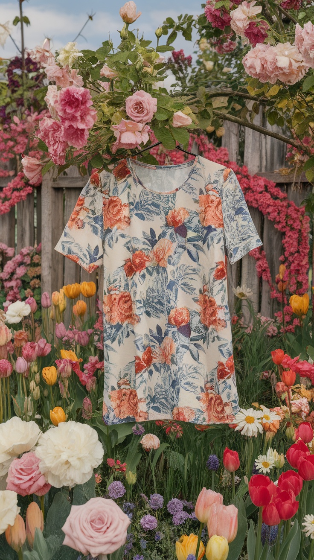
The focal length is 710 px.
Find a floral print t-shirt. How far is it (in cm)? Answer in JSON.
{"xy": [164, 285], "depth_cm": 189.1}
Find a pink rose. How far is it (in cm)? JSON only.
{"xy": [95, 527], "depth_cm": 121.6}
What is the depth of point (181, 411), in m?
1.862
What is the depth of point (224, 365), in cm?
187.2
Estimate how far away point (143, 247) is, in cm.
189.3
